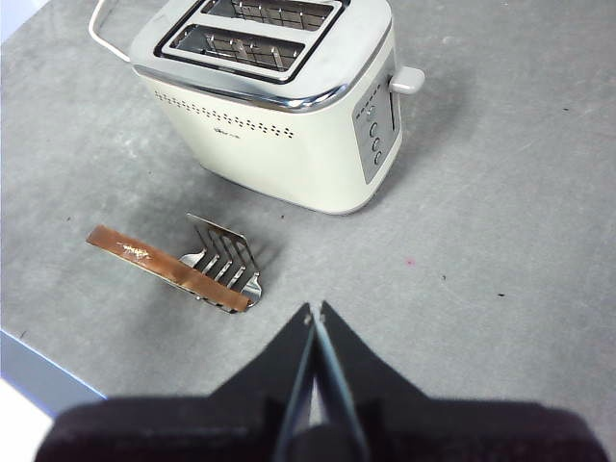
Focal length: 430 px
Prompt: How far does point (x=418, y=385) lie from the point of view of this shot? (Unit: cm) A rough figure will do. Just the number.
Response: 39

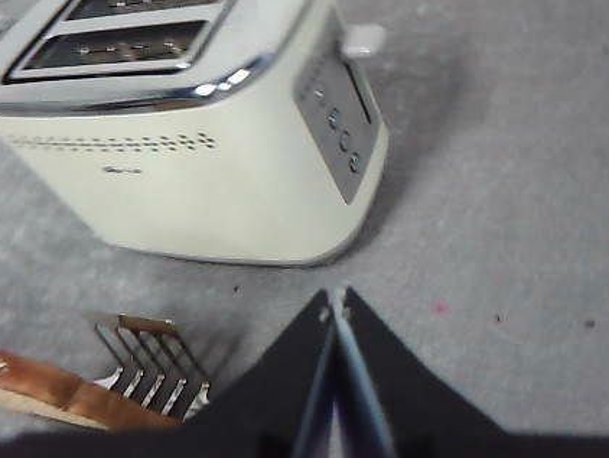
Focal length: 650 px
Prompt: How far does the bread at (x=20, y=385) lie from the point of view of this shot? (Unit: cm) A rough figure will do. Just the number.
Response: 33

